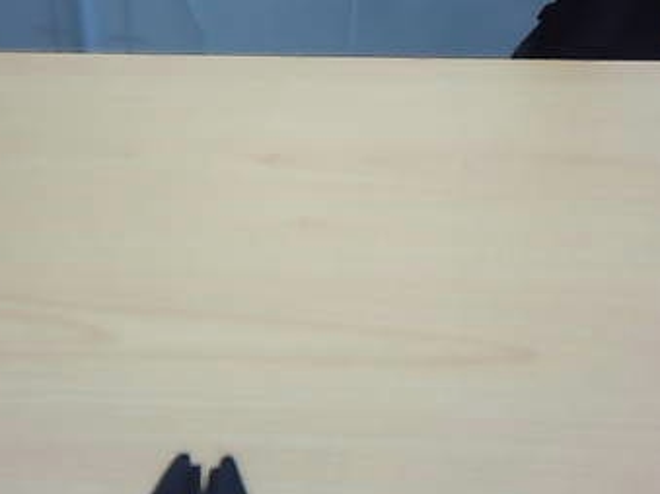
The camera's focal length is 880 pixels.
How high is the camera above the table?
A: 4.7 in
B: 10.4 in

B

